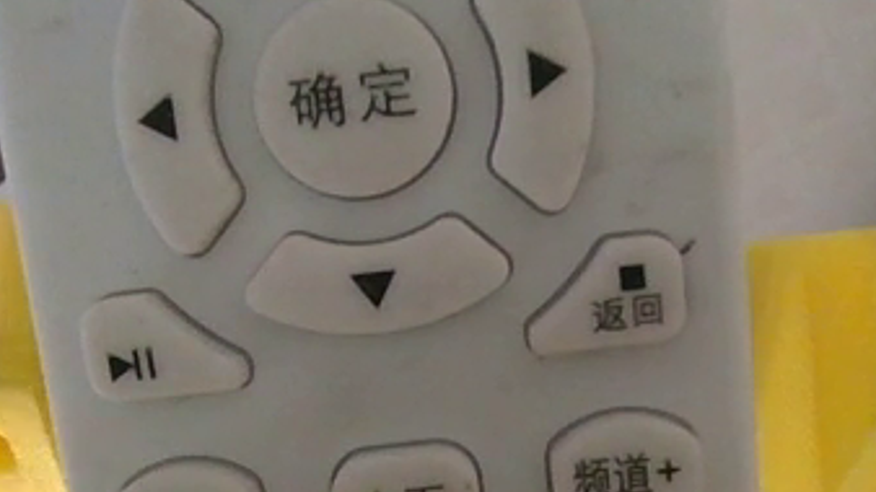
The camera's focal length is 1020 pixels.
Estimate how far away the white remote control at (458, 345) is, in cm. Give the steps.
Actual span ≈ 4.9 cm
Opposite edges: (48, 379), (748, 322)
Span in the image = √((748 − 48)² + (379 − 322)²) = 702 px
Distance from the camera = focal length × actual span ÷ span in the image = 1020 × 4.9 ÷ 702 = 7.1 cm
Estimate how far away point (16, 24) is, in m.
0.068
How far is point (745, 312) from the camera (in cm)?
7.1
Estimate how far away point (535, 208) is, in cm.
6.9
